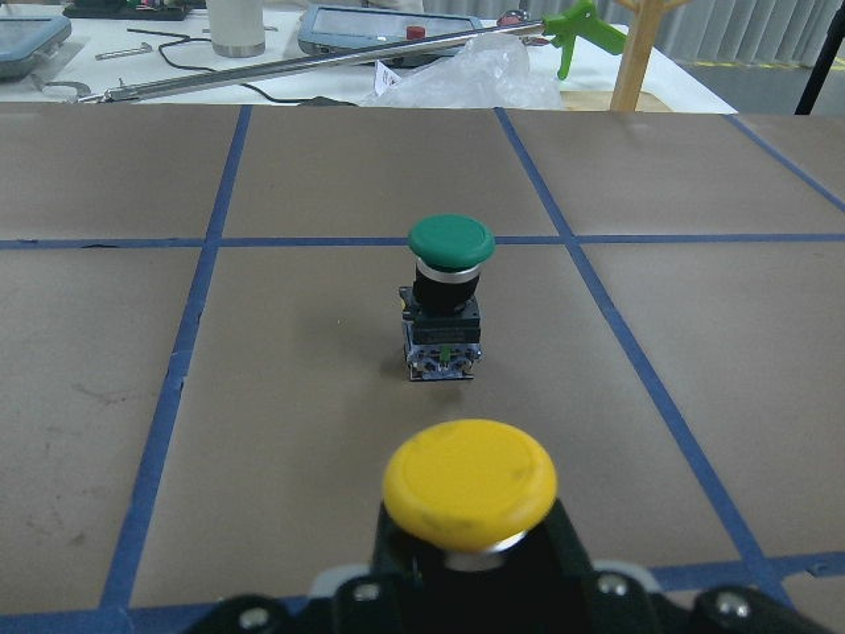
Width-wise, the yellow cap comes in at 39 mm.
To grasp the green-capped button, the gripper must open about 38 mm.
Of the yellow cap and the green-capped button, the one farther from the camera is the green-capped button.
